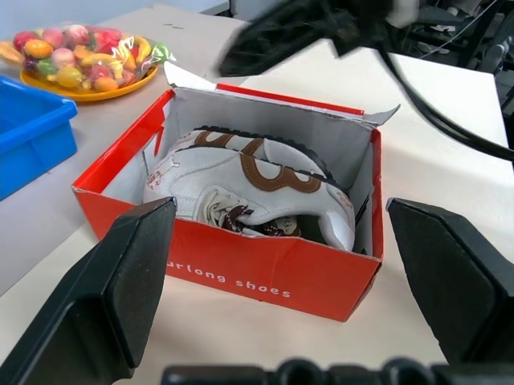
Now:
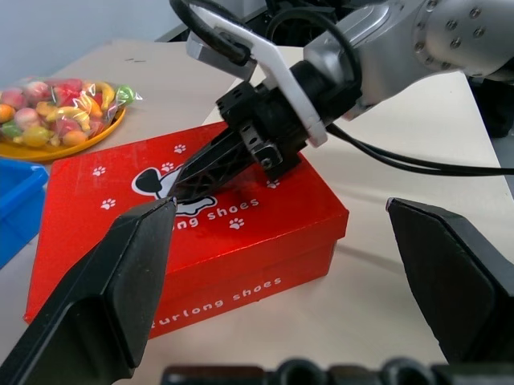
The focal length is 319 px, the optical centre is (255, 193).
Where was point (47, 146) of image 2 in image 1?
[79, 88]
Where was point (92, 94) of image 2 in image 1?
[130, 46]
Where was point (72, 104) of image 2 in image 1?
[109, 52]
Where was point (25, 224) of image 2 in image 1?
[47, 153]
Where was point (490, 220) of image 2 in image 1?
[498, 231]
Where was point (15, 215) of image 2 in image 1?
[40, 141]
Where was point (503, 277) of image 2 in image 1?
on the gripper
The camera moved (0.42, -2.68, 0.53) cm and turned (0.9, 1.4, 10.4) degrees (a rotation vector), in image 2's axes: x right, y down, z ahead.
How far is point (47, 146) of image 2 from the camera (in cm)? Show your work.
Same point in image 1: (79, 88)
Lens distortion: small
Corrected for the turn = (79, 88) rotated by (-0.9, -1.4, -10.4) degrees = (54, 126)
Shift in y = 126 − 146 = -20 px
Pixels from centre = 126 − 193 = -67 px
Depth = (focal length × move down − pixels from centre × move ahead) / shift = (319 × (-2.68) − (-67) × 0.53) / (-20) = (-854.92 − (-35.51)) / (-20) = -819.41 / (-20) = 41.0 cm
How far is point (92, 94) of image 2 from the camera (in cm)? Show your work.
Same point in image 1: (130, 46)
Lens distortion: small
Corrected for the turn = (130, 46) rotated by (-0.9, -1.4, -10.4) degrees = (98, 76)
Shift in y = 76 − 94 = -18 px
Pixels from centre = 76 − 193 = -117 px
Depth = (focal length × move down − pixels from centre × move ahead) / shift = (319 × (-2.68) − (-117) × 0.53) / (-18) = (-854.92 − (-62.01)) / (-18) = -792.91 / (-18) = 44.1 cm
